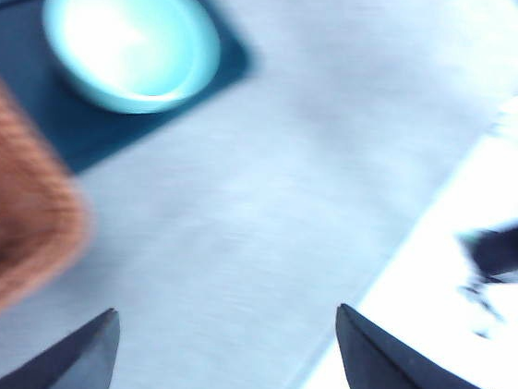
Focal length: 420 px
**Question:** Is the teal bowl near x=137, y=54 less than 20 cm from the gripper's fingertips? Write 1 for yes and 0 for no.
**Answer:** 0

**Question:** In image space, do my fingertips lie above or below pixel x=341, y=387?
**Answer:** above

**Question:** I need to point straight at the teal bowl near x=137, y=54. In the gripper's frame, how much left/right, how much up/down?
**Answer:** 8.5 cm left; 7.6 cm up

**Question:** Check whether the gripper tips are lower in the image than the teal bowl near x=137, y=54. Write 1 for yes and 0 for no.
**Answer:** 1

